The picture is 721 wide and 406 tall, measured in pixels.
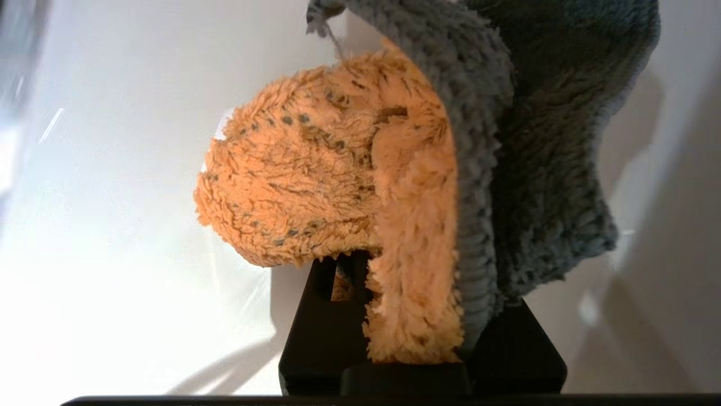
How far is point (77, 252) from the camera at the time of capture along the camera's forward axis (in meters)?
0.15

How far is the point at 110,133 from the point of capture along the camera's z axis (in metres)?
0.14

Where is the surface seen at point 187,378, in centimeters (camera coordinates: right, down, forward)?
(-7.6, 7.4, 15.7)

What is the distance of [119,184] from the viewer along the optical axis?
0.461ft

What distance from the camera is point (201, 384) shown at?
15.8cm

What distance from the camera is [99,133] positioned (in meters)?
0.14

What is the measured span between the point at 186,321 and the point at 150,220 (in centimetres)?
4.4

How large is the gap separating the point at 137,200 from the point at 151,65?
51mm

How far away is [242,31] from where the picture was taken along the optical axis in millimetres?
129

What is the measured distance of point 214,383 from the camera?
0.16 meters

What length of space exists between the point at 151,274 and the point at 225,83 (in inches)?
3.25

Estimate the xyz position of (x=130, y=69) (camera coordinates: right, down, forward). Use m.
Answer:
(-0.085, -0.051, 0.132)

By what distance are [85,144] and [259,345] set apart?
0.10m

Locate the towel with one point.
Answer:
[315, 181]

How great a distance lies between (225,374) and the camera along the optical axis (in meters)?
0.16
